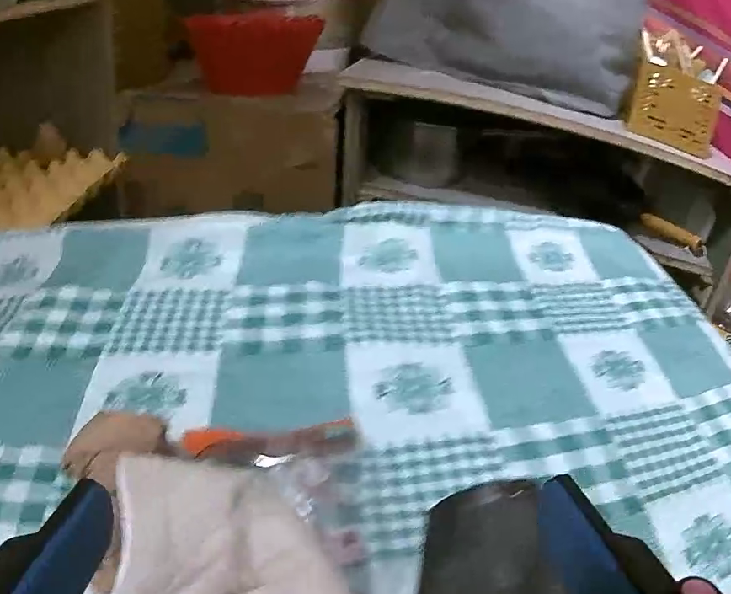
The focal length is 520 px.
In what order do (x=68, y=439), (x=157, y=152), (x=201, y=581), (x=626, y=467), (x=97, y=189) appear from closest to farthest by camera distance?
(x=201, y=581)
(x=68, y=439)
(x=626, y=467)
(x=97, y=189)
(x=157, y=152)

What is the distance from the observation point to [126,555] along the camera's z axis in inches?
6.17

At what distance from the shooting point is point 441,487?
9.91 inches

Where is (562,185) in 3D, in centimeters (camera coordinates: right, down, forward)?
(36.7, -21.0, 90.8)

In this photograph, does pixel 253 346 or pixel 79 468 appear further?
pixel 253 346

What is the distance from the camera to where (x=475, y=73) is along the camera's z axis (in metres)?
0.854

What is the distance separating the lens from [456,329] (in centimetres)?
36.5

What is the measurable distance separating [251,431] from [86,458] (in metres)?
0.093

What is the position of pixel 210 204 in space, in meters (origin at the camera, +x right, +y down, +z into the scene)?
(-0.238, -0.146, 0.773)

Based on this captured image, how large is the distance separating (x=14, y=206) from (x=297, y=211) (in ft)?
1.319

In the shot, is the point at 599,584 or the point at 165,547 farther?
the point at 165,547

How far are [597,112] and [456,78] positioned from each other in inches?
9.98

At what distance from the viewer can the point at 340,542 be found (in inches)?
8.66

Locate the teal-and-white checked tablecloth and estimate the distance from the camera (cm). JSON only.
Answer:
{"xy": [289, 325], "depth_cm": 34.7}

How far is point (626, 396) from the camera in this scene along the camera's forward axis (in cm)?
32.3

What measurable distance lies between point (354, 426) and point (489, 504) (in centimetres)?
10.7

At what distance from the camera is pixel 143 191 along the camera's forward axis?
771 millimetres

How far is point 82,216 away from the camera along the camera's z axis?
696mm

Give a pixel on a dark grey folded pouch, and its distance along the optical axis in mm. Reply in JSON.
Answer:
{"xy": [491, 586], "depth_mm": 165}

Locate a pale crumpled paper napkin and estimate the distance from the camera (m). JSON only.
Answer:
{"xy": [230, 569], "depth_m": 0.159}
